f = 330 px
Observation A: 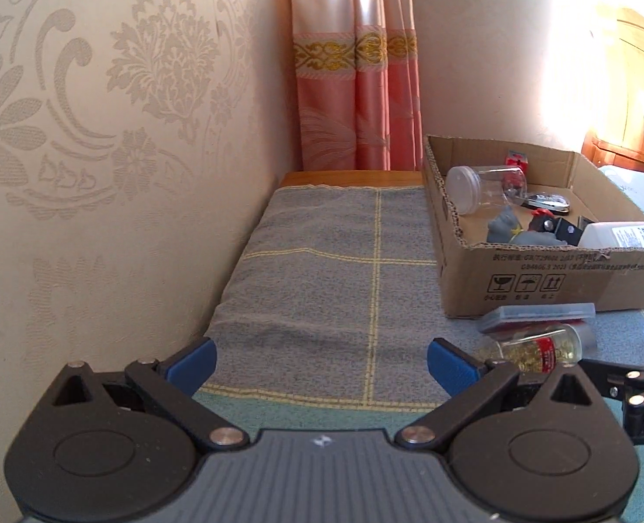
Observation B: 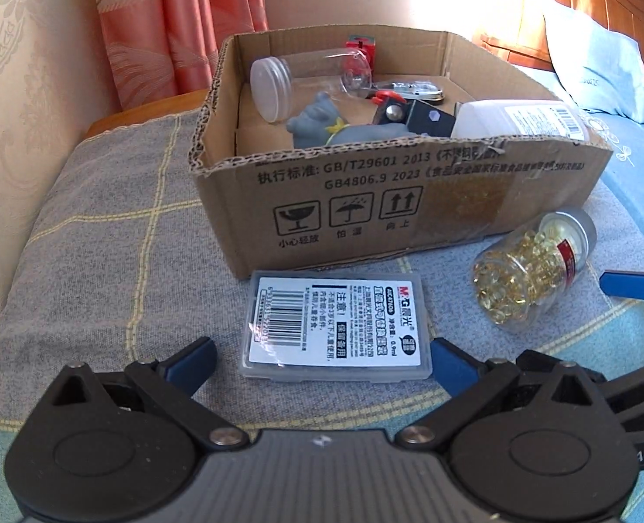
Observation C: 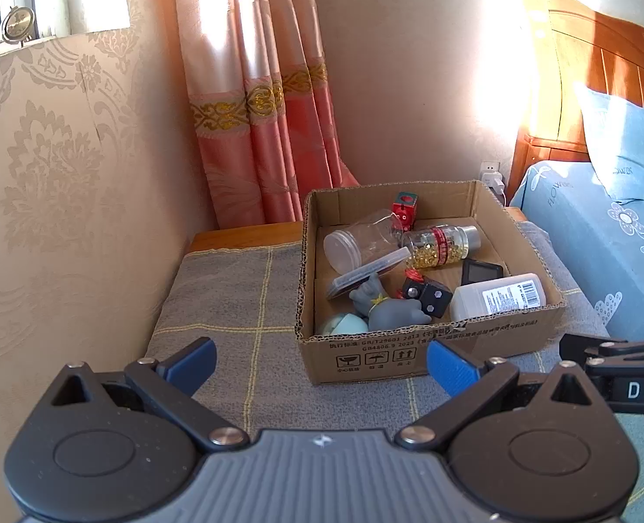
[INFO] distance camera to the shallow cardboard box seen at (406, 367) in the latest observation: 27.5 centimetres
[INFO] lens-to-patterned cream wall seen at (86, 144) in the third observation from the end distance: 13.7 centimetres
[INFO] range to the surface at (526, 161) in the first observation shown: 34.2 centimetres
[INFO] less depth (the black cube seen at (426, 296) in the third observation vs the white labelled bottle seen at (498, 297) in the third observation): The white labelled bottle
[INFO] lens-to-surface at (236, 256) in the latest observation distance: 44.2 centimetres
